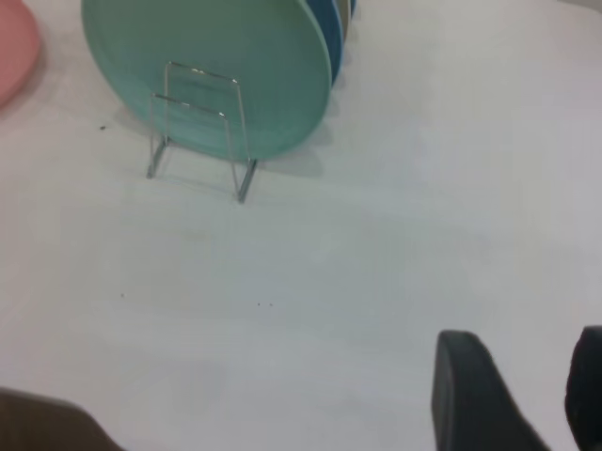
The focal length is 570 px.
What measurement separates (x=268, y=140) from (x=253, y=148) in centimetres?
2.0

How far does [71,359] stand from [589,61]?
0.606 meters

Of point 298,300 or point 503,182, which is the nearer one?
point 298,300

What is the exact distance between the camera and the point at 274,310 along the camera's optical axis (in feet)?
1.473

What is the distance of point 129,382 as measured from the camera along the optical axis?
0.410 meters

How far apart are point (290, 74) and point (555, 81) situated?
0.346 metres

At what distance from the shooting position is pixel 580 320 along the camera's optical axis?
470 millimetres

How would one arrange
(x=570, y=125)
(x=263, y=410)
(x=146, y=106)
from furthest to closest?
(x=570, y=125), (x=146, y=106), (x=263, y=410)

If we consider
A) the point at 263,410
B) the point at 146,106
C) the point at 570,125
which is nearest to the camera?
the point at 263,410

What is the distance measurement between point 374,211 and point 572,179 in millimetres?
199

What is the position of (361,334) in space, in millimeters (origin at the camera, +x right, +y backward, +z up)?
(51, -445, -81)

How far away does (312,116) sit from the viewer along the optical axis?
45.2 cm

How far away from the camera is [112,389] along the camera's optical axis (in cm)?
40.7

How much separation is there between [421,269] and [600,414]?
1.200ft

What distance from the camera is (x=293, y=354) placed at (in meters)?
0.431

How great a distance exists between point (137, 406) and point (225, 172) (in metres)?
0.214

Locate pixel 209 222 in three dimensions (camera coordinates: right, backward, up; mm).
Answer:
(-74, -487, 7)

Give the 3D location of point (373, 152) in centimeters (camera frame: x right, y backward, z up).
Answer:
(7.4, -54.5, 7.4)

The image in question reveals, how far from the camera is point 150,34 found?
432 millimetres

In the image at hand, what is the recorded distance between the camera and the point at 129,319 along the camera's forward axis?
0.435 metres

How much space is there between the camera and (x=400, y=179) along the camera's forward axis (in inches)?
20.86

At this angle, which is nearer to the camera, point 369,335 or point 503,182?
point 369,335

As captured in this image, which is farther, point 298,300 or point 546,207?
point 546,207
